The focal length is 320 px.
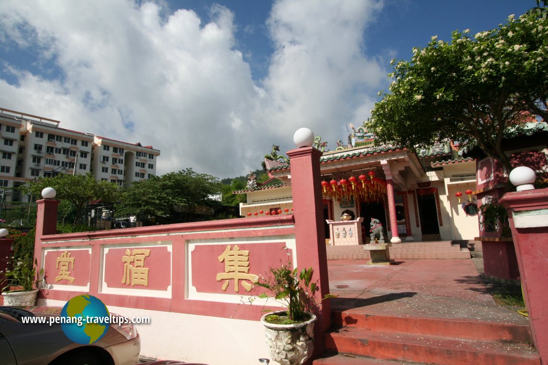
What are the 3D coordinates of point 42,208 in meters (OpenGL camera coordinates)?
(-5.49, -0.61, -7.53)

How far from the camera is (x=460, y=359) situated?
2.94 meters

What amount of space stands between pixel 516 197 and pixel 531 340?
135cm

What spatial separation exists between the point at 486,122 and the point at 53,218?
9135 mm

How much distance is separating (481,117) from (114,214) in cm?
2577

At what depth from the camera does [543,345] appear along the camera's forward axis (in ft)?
8.98

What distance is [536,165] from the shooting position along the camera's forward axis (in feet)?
16.6

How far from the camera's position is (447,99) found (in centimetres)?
382

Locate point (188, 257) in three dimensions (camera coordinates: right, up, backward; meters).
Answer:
(-1.32, -1.16, -4.91)

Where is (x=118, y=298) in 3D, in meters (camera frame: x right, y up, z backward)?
(-2.75, -2.06, -5.61)

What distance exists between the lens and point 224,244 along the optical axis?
15.0 feet

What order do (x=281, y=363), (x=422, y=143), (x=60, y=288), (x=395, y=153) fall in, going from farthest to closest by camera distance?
1. (x=395, y=153)
2. (x=60, y=288)
3. (x=422, y=143)
4. (x=281, y=363)

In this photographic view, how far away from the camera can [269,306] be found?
3.98 metres

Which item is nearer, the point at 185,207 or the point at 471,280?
the point at 471,280

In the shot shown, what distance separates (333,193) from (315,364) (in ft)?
32.5

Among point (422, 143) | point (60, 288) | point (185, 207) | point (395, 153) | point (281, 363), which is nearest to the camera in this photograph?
point (281, 363)

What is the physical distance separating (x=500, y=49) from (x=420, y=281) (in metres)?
4.08

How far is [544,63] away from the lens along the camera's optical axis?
3.37 m

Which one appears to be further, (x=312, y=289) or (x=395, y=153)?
(x=395, y=153)

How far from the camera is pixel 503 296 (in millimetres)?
4164

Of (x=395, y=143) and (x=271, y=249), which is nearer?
(x=271, y=249)

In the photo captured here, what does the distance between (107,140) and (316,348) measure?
57754 millimetres

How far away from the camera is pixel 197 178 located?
26.7 metres
